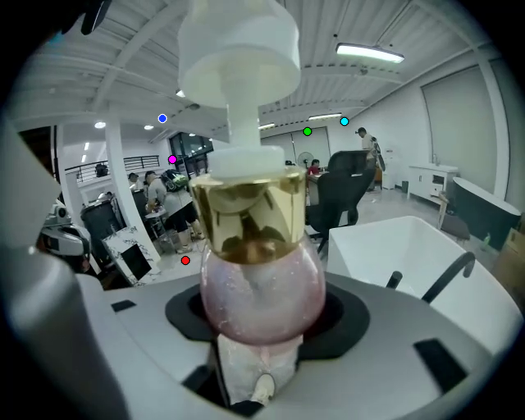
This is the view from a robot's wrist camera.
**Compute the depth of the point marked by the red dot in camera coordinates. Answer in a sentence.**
The point marked by the red dot sits about 1.69 m away.

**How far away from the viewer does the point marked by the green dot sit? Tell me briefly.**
Depth: 4.97 m.

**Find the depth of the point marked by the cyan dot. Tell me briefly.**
Looks like 4.39 m.

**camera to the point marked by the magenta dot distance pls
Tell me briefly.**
Estimated at 6.87 m.

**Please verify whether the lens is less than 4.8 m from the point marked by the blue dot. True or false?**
true

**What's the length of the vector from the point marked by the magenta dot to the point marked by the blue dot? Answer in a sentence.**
It comes to 6.26 m.

